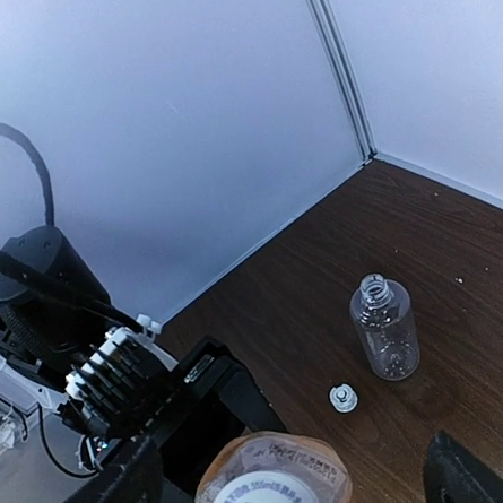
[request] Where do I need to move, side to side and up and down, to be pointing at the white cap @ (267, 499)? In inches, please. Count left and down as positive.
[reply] (0.3, 0.3)
